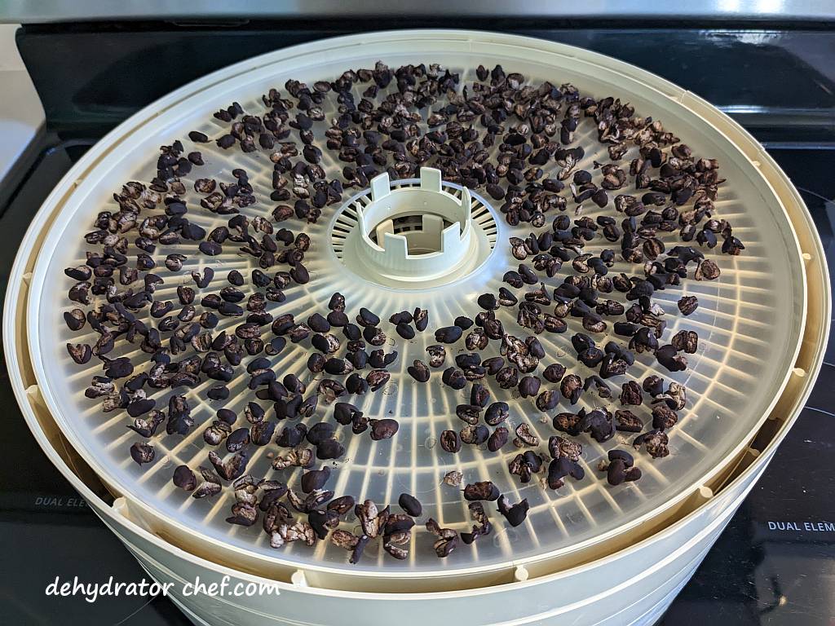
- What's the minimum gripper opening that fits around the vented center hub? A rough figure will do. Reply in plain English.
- The width of the vented center hub is 3in.
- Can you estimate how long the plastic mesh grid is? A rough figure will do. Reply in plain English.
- The longest measurement of the plastic mesh grid is around 12in.
